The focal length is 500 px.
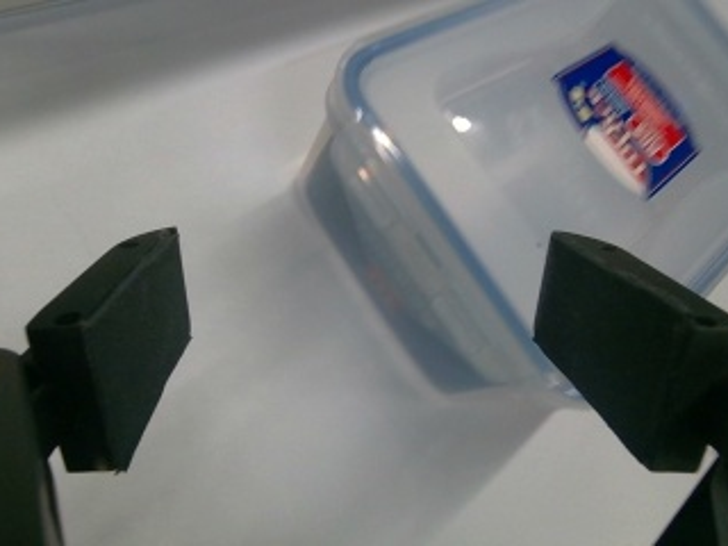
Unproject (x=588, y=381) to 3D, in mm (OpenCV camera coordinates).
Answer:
(41, 20, 95)

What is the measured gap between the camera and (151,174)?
6.94 inches

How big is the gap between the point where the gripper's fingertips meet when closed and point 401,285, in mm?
92

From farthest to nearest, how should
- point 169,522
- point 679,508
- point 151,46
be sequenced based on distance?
point 679,508 → point 151,46 → point 169,522

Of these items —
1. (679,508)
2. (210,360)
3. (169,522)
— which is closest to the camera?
(169,522)

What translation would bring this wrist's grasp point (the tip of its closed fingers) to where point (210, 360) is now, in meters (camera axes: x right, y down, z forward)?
(-0.054, 0.027, 0.051)

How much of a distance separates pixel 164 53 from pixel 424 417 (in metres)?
0.177

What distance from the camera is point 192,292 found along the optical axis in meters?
0.169

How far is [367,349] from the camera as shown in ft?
0.615

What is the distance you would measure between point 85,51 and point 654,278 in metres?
0.202

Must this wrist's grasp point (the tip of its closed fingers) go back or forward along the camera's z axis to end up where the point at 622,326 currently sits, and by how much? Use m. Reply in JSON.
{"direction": "back", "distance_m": 0.026}

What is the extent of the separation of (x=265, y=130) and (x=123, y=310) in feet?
0.464

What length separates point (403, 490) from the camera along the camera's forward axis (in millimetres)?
175

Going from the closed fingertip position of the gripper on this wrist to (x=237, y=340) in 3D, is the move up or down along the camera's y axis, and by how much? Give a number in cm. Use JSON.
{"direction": "down", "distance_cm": 2.1}

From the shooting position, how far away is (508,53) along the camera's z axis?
163 millimetres

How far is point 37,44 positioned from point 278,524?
19.1 centimetres

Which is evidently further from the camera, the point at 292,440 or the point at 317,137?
the point at 317,137

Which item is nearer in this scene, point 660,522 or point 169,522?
point 169,522

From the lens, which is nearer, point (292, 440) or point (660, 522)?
point (292, 440)

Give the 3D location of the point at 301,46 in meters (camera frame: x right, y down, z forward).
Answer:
(-0.029, -0.103, 0.223)

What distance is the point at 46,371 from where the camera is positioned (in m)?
0.067

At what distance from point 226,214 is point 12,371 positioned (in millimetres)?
125

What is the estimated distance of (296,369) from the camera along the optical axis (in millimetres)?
174

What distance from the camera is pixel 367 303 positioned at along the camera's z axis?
194 millimetres

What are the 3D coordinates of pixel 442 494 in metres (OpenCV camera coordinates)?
(0.028, 0.080, 0.180)

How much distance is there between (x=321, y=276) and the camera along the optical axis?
19.0 centimetres

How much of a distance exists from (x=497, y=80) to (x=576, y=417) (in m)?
0.143
